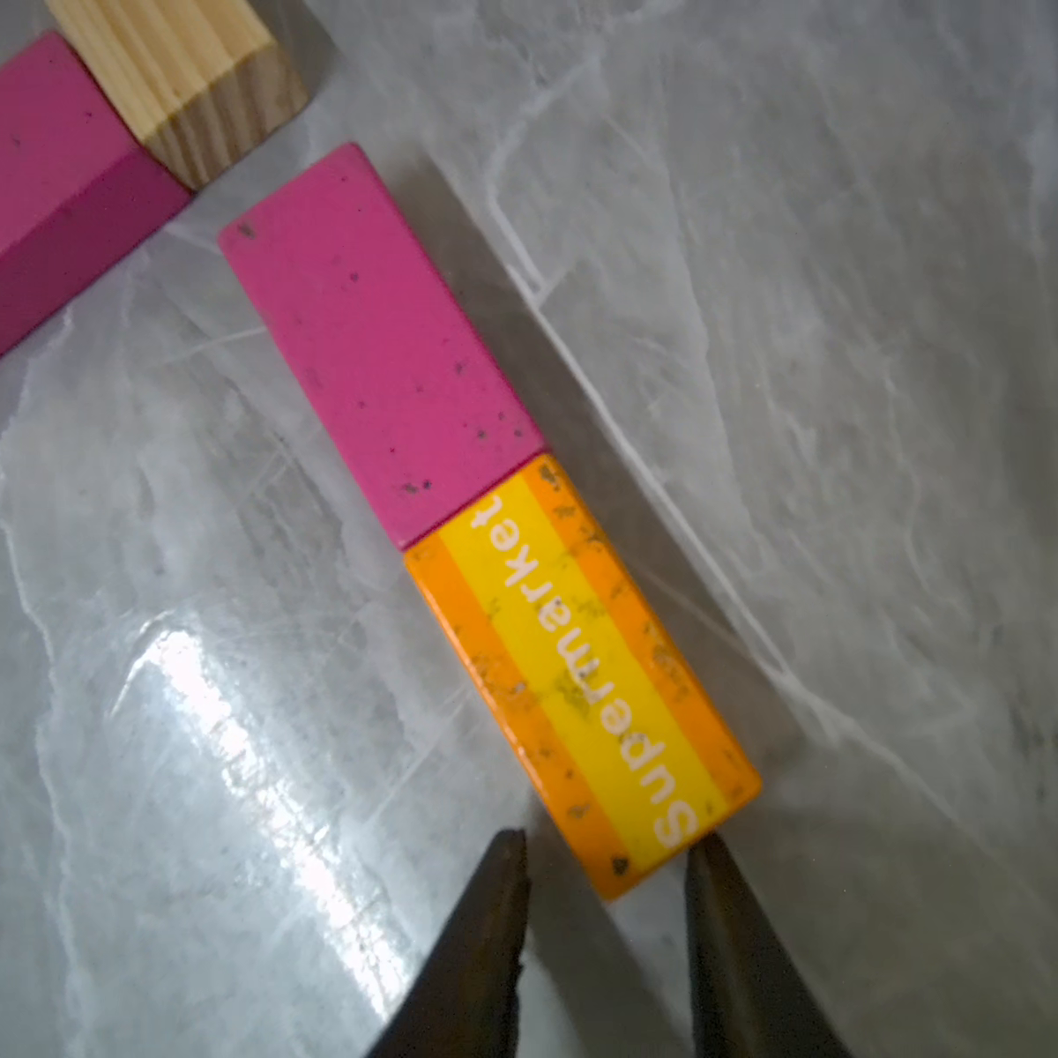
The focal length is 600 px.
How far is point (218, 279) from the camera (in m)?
0.114
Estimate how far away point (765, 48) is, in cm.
11.4
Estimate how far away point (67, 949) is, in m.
0.102
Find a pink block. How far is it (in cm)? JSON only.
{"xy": [421, 413], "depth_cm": 9.3}
